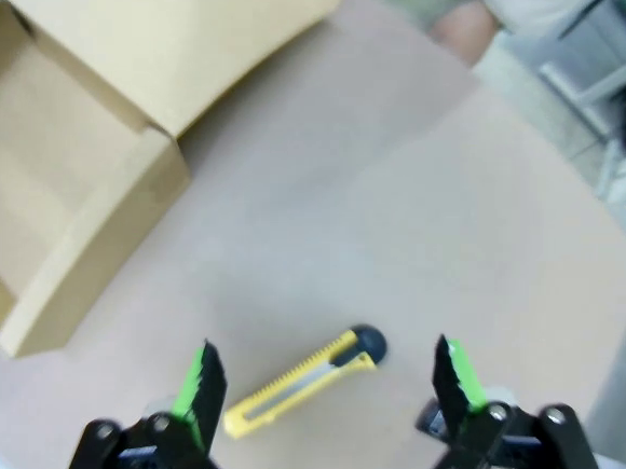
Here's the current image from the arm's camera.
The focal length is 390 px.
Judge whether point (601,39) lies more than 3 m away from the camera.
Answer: No.
